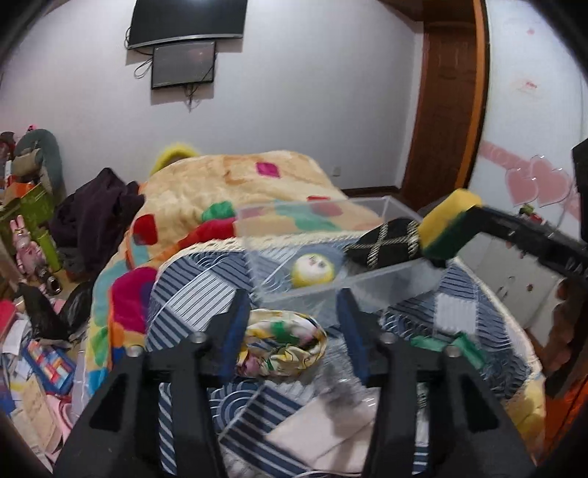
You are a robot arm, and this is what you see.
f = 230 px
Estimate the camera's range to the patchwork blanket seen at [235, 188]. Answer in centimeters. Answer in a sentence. The patchwork blanket seen at [235, 188] is at a depth of 66.3 centimeters.
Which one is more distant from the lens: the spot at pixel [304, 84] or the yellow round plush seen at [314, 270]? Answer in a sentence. For the spot at pixel [304, 84] versus the yellow round plush seen at [314, 270], the deeper object is the spot at pixel [304, 84].
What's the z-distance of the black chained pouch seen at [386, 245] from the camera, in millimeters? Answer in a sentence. The camera sees the black chained pouch seen at [386, 245] at a depth of 246 millimeters.
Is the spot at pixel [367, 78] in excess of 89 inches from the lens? No.
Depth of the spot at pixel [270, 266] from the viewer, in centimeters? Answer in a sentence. The spot at pixel [270, 266] appears at a camera distance of 30.3 centimeters.
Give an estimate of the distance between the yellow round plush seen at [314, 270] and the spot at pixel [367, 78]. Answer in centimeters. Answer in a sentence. The real-world distance between the yellow round plush seen at [314, 270] and the spot at pixel [367, 78] is approximately 196.9 centimeters.
